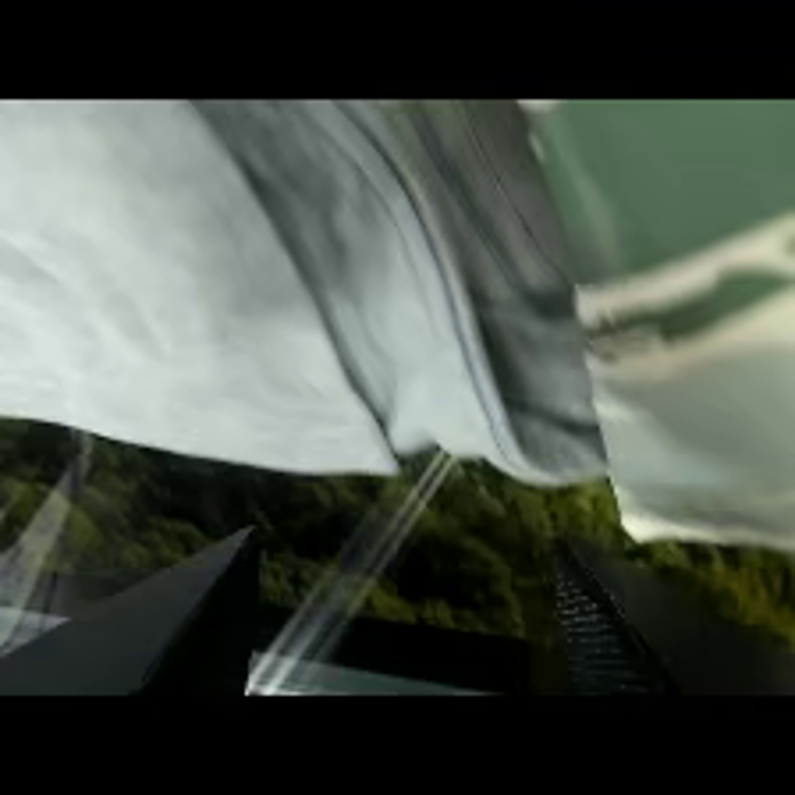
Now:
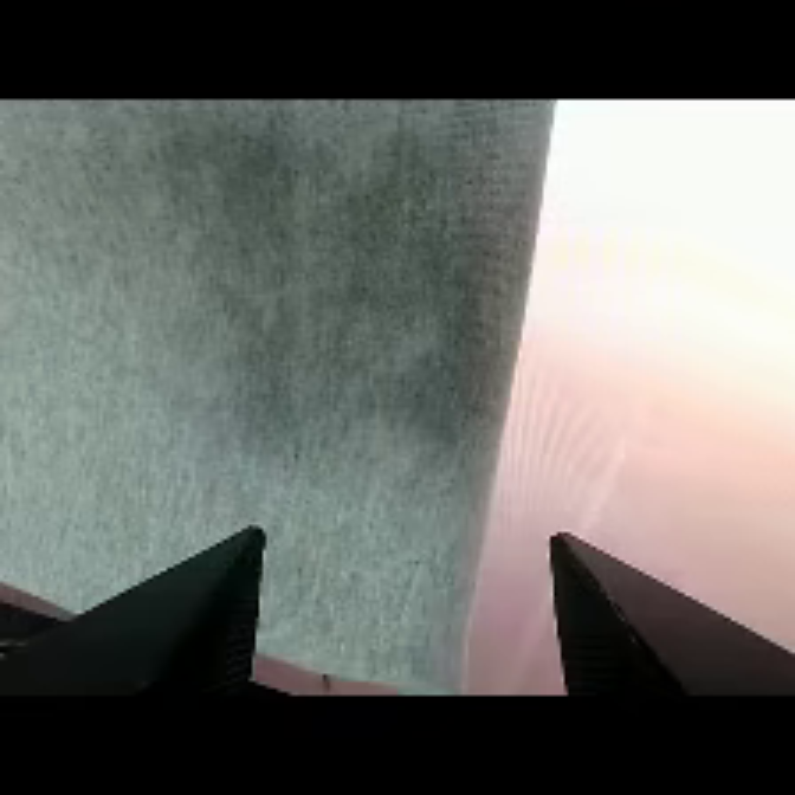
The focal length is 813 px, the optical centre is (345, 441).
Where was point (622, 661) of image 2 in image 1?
on the gripper
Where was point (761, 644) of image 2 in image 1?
on the gripper
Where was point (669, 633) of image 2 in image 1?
on the gripper
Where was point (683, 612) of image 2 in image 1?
on the gripper
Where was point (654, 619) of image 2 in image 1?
on the gripper
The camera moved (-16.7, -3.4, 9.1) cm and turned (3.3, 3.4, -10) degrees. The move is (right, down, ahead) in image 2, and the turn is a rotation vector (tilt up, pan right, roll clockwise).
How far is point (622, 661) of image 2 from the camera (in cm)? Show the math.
In image 1: it moves with the camera, so can't triangulate
Estimated depth: about 13.1 cm
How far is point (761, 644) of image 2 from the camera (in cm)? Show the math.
In image 1: it moves with the camera, so can't triangulate
Estimated depth: about 12.0 cm
